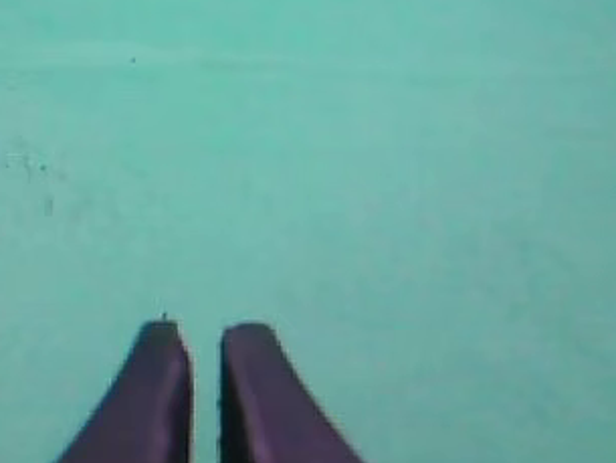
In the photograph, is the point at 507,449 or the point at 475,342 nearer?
the point at 507,449

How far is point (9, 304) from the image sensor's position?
0.989ft

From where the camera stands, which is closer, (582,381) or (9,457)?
(9,457)

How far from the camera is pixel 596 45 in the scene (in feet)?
1.309

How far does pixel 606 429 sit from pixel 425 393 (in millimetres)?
47

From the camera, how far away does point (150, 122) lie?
1.189 feet

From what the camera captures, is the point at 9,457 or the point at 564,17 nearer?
the point at 9,457

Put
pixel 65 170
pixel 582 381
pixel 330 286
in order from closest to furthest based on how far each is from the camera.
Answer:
pixel 582 381 < pixel 330 286 < pixel 65 170

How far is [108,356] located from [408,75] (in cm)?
16.6

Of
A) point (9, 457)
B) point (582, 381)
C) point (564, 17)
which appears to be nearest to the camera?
point (9, 457)

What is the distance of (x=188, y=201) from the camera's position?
335mm

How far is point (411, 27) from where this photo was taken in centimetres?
40.7

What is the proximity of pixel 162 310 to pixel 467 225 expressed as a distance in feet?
0.335

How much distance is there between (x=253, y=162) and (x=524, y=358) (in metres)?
0.112

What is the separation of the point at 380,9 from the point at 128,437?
0.349m

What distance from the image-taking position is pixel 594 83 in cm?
38.3

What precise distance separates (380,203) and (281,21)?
0.369 feet

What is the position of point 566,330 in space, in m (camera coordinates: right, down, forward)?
(0.073, 0.027, 0.301)

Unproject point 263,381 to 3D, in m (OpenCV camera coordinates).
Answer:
(-0.005, 0.015, 0.101)

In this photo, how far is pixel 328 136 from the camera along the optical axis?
1.178ft

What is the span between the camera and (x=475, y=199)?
1.110 feet

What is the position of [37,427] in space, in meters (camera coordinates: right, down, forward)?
(-0.073, 0.053, 0.273)

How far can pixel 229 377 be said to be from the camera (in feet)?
0.335
